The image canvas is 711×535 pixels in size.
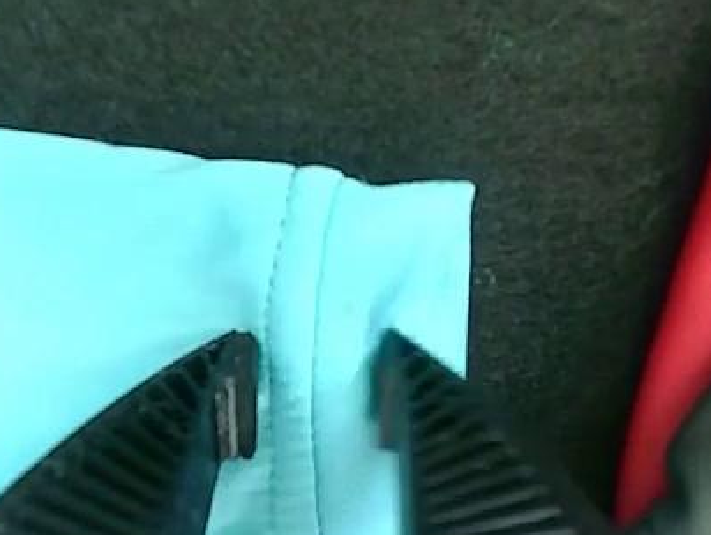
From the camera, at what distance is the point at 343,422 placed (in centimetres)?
13.7

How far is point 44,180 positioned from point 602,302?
0.10m

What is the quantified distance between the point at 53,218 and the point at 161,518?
56 mm

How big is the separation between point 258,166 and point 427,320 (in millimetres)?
38

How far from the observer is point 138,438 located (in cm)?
10.4

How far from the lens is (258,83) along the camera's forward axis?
127 millimetres

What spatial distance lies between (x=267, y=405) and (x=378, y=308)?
0.03 metres

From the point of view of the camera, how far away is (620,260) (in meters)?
0.14

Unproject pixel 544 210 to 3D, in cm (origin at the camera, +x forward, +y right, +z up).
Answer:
(13.8, 3.1, 1.0)

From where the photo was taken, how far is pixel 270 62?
12.6 centimetres

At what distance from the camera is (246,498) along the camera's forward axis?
0.450 feet

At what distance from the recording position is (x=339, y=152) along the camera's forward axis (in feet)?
0.43

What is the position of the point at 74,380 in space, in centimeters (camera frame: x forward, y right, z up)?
(13.3, -4.7, -1.9)

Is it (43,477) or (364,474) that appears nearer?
(43,477)

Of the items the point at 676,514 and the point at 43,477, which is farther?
the point at 676,514

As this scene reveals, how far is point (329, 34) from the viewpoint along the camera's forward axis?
0.12m

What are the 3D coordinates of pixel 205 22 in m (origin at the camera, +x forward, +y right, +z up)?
(0.123, -0.023, 0.039)

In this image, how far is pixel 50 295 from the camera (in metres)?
0.13

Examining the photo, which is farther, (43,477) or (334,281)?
(334,281)

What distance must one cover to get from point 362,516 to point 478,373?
0.107 ft
